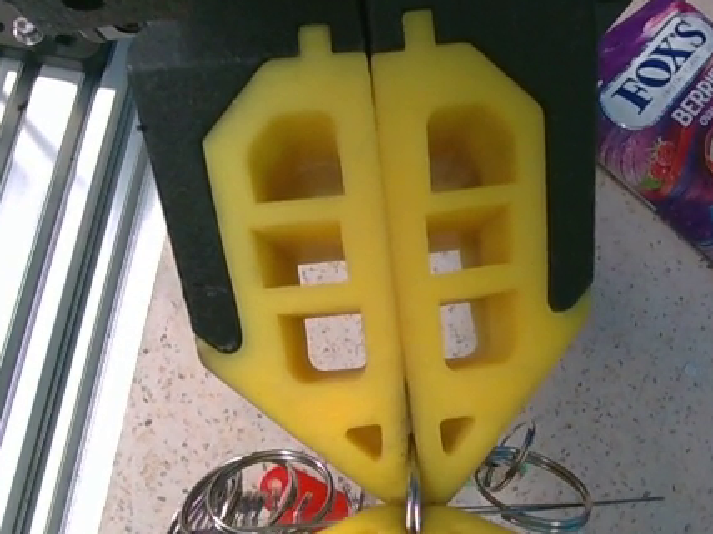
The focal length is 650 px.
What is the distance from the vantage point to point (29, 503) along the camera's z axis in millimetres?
283

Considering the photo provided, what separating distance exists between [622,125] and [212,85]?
1.070 ft

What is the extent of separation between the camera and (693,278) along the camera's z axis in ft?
1.157

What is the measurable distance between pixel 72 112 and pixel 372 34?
31.1 cm

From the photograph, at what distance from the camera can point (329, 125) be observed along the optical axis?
0.253ft

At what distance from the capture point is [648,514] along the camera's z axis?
12.09 inches

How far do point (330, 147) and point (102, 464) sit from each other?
0.257 meters

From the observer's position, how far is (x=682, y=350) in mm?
338

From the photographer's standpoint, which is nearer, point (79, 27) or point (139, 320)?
point (79, 27)

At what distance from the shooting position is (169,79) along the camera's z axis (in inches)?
2.93

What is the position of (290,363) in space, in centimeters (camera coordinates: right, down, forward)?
(-0.8, 1.2, 8.4)

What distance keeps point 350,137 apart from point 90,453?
0.264m

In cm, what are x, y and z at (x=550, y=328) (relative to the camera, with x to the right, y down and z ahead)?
(2.5, 0.8, 8.3)

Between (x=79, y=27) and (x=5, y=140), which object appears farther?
(x=5, y=140)

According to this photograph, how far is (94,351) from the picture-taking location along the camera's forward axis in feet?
1.009

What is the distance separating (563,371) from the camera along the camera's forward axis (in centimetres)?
32.7

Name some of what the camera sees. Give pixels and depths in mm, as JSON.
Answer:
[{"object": "red clip", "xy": [292, 483], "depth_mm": 291}]
